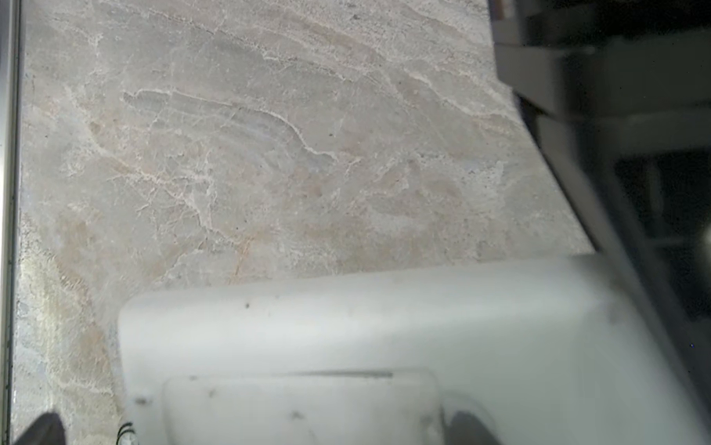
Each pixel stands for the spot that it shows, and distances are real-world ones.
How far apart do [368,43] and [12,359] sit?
0.35m

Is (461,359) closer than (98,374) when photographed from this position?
Yes

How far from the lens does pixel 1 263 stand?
1.023 feet

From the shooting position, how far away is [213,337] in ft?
0.38

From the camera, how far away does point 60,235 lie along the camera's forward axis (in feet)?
1.07

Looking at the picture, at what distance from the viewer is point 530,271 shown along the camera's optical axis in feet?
0.36

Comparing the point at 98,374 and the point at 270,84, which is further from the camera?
the point at 270,84

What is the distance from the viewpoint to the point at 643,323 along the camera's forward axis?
10.3 centimetres

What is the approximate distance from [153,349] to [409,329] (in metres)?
0.06

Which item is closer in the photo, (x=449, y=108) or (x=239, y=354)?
(x=239, y=354)

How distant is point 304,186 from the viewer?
39.6cm

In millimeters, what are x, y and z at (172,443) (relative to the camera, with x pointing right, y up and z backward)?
(-42, -46, -121)

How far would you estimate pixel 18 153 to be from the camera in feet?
1.08

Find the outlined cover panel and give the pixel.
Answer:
(299,428)

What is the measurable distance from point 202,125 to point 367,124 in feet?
0.44

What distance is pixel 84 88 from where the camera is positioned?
35.5 centimetres

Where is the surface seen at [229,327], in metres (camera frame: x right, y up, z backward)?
(-0.029, -0.021, -0.117)

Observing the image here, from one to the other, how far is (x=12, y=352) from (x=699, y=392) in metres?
0.34
